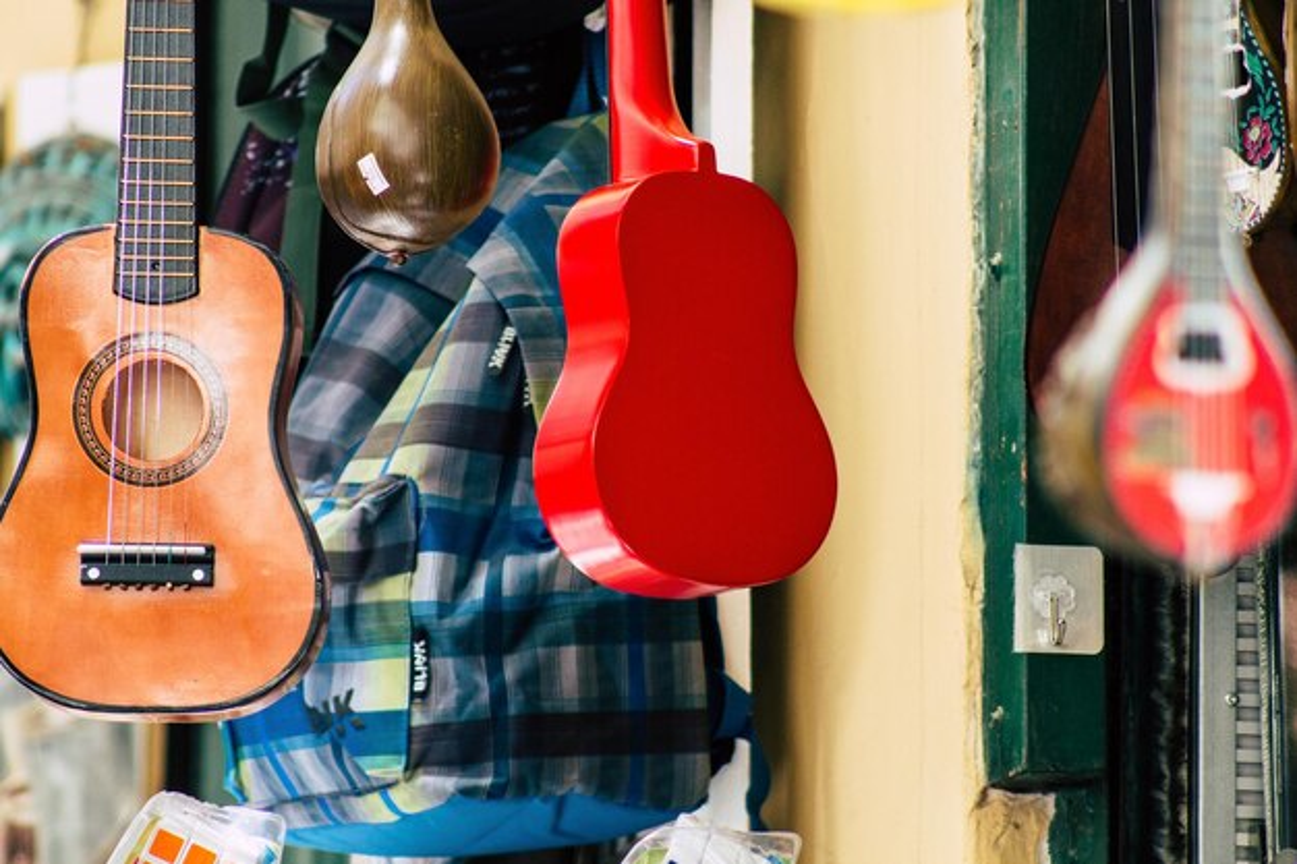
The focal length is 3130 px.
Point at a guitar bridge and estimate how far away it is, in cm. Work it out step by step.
Pixel: (148, 564)
Edge pixels: (81, 564), (214, 566)
Size in the image = sqrt((214 - 81)^2 + (566 - 564)^2) = 133 px
Actual size ≈ 7.3 cm
Depth = focal length * actual size / size in the image = 3130 * 7.3 / 133 = 171.8 cm
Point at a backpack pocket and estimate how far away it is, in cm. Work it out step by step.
Pixel: (347, 668)
Edge pixels: (297, 796), (400, 477)
Size in the image = sqrt((400 - 297)^2 + (796 - 477)^2) = 335 px
Actual size ≈ 21.8 cm
Depth = focal length * actual size / size in the image = 3130 * 21.8 / 335 = 203.7 cm
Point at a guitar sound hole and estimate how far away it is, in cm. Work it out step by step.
Pixel: (154, 411)
Edge pixels: (141, 361), (166, 461)
Size in the image = sqrt((166 - 141)^2 + (461 - 361)^2) = 103 px
Actual size ≈ 5.8 cm
Depth = focal length * actual size / size in the image = 3130 * 5.8 / 103 = 176.3 cm
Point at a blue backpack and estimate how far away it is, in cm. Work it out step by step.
Pixel: (473, 572)
Edge pixels: (485, 852), (510, 150)
Size in the image = sqrt((510 - 485)^2 + (852 - 150)^2) = 702 px
Actual size ≈ 46.0 cm
Depth = focal length * actual size / size in the image = 3130 * 46.0 / 702 = 205.1 cm
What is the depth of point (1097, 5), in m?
1.862
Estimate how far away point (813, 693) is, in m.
2.107
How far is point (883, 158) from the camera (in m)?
2.012
